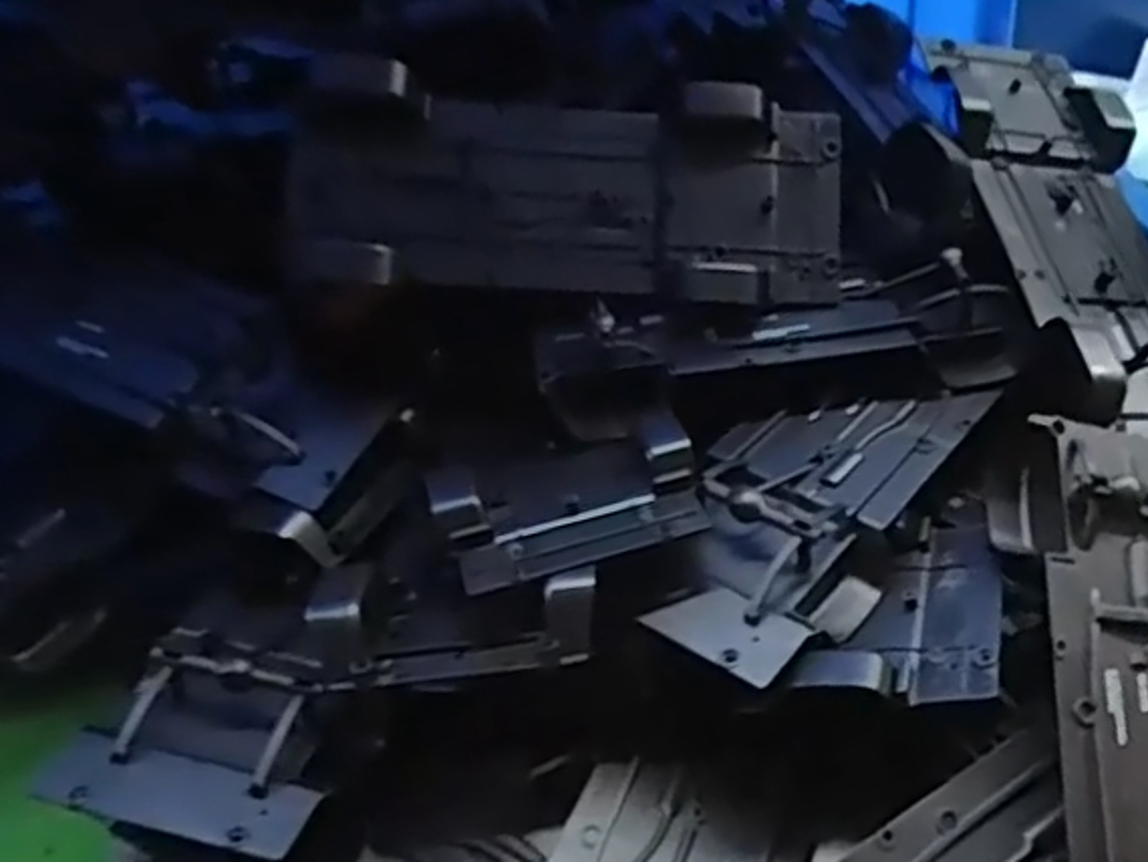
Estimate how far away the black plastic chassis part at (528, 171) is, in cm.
40.1
